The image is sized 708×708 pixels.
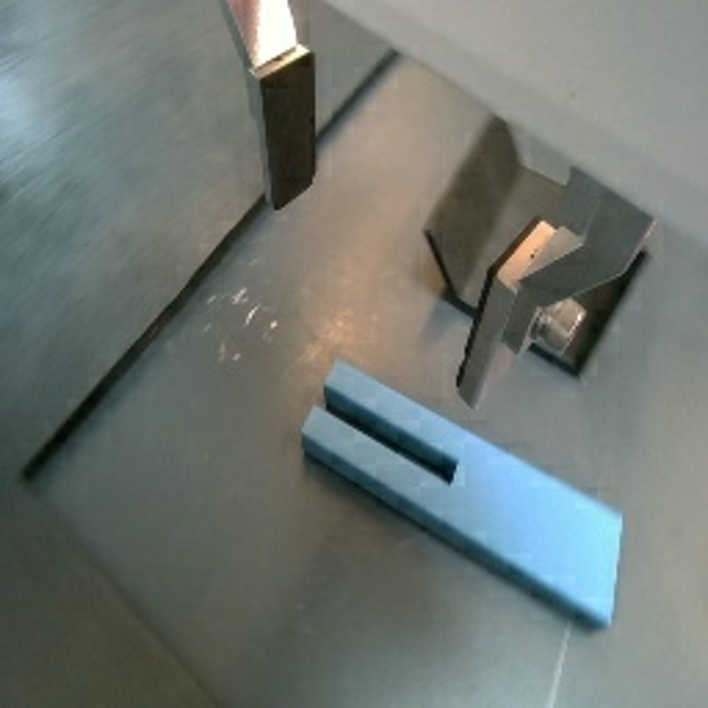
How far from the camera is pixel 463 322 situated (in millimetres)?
269

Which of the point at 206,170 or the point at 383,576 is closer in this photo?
the point at 383,576

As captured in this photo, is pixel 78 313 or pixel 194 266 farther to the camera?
pixel 194 266

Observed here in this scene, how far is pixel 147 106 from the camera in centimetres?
26.5

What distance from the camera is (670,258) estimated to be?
0.963ft

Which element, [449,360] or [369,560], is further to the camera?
[449,360]

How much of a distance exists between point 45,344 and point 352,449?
0.544 ft

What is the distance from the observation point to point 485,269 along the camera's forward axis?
28.1 centimetres

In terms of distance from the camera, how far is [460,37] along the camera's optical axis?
68 millimetres

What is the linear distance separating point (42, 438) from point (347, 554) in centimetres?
16.3

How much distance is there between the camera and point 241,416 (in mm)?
240

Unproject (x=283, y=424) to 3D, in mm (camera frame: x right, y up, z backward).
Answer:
(-34, -28, -238)

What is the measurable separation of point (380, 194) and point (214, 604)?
23.3cm

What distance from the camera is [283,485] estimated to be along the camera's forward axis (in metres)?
0.222

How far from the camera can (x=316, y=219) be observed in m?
0.311

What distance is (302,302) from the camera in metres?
0.277

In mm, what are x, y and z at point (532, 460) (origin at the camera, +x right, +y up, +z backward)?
(99, -41, -228)

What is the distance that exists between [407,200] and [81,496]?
25.1 cm

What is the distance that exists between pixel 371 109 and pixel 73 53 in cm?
22.3

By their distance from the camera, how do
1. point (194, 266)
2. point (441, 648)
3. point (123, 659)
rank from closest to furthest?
point (123, 659)
point (441, 648)
point (194, 266)

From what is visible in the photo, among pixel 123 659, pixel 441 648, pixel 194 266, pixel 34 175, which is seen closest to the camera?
pixel 123 659

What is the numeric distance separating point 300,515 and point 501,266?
149 mm

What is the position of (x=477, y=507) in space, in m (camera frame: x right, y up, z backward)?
(0.061, -0.053, -0.201)
